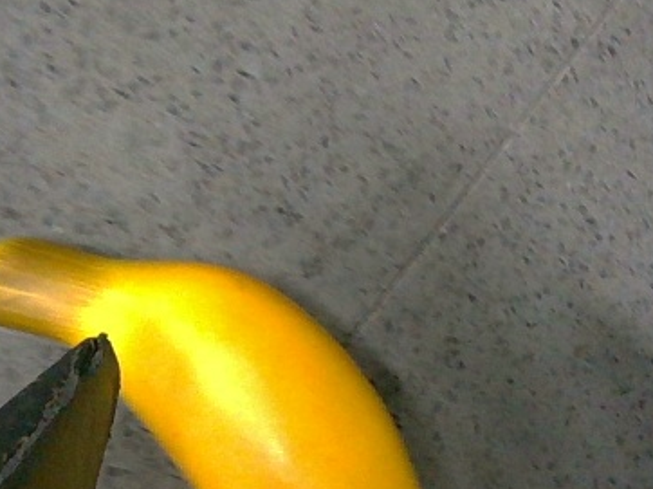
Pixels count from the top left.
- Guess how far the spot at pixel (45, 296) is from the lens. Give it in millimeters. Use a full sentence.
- The photo places the spot at pixel (45, 296) at a depth of 136 millimeters.
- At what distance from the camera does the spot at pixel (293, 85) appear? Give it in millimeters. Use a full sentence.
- The photo places the spot at pixel (293, 85) at a depth of 174 millimeters.
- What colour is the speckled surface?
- Grey with darker specks
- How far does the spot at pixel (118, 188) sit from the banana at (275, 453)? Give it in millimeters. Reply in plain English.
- Straight-line distance, the banana at (275, 453) to the spot at pixel (118, 188): 70 millimeters.
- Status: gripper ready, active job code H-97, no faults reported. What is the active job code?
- H-97
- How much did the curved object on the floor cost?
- The photo can't show what it cost, so I can't tell.
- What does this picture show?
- A shiny yellow banana, possibly a fake one, lies on a speckled grey surface with a thin line across it, and a dark pointed gripper tip is at the lower left.
